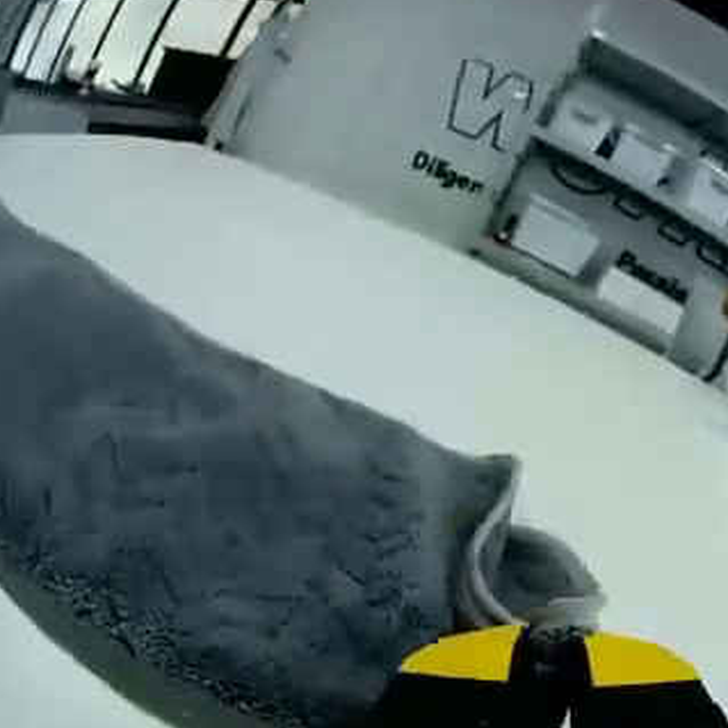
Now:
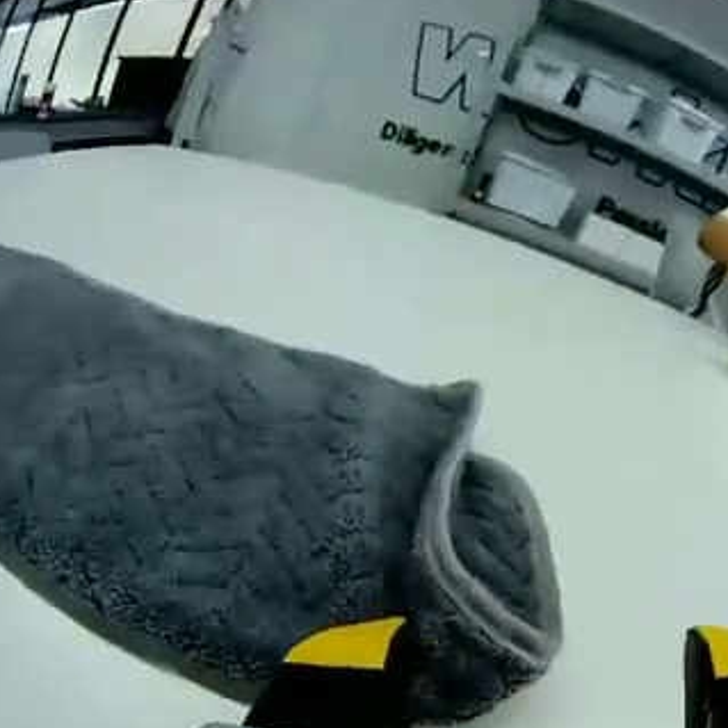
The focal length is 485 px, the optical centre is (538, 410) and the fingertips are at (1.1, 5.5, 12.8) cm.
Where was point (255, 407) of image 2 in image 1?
[296, 458]
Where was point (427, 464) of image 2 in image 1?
[467, 535]
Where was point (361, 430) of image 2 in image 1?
[412, 490]
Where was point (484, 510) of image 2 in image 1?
[528, 581]
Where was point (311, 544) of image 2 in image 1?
[369, 595]
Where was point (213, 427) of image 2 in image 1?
[251, 474]
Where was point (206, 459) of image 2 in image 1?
[244, 507]
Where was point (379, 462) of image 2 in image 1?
[429, 524]
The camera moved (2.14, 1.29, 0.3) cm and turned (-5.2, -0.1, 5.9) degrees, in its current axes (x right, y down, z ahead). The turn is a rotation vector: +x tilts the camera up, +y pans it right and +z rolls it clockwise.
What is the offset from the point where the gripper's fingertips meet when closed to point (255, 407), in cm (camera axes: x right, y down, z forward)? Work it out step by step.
In image 1: (296, 458)
Lens distortion: too large to triangulate
Estimated depth: about 18.5 cm
Right of the camera: about -12.3 cm
Down from the camera: about -0.1 cm
From the fingertips = (right, down, depth) - fingertips = (-12.3, -0.1, 18.5) - (1.1, 5.5, 12.8) = (-13.4, -5.6, 5.7) cm
Between the fingers? no
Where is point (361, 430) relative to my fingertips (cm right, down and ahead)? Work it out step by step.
In image 1: (412, 490)
Lens distortion: too large to triangulate
Estimated depth: about 19.2 cm
Right of the camera: about -7.4 cm
Down from the camera: about 0.8 cm
From the fingertips = (right, down, depth) - fingertips = (-7.4, 0.8, 19.2) - (1.1, 5.5, 12.8) = (-8.5, -4.7, 6.4) cm
Between the fingers? no
